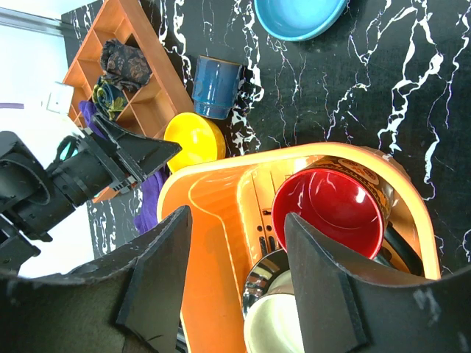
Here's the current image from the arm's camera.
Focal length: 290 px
(1) If the arm on the image's right takes whichever of the two is further right, which does it take, the red mug or the blue cup?
Solution: The red mug.
(2) Would 'it's to the left of the blue cup' be a correct hint for locating the red mug in this photo?
Solution: No.
